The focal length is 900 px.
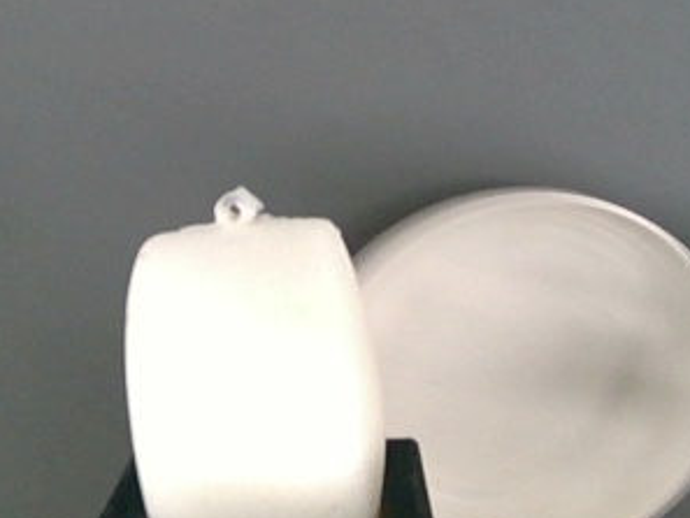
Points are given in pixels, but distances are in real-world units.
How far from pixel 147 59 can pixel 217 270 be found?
25.9 cm

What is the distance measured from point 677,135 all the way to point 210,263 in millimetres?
316

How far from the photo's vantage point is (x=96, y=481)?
0.461 meters

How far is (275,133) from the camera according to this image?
1.297 feet

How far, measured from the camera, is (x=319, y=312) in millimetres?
142

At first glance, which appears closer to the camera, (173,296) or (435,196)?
(173,296)

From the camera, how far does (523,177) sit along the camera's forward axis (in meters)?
0.410

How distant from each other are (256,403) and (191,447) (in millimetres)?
11

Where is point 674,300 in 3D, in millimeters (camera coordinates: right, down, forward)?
(152, 19, 418)

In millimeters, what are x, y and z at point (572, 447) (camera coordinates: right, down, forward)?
(113, 93, 456)

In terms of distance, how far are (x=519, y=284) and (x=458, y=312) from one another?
0.031m

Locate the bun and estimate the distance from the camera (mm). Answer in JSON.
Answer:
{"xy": [254, 405], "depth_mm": 135}

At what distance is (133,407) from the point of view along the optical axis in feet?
0.451

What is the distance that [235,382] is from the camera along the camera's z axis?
0.443 feet

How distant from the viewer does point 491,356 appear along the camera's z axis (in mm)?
438

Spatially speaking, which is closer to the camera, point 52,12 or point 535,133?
point 52,12

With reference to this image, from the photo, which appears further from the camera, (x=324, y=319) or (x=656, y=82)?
(x=656, y=82)

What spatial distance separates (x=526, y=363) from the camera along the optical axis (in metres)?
0.440
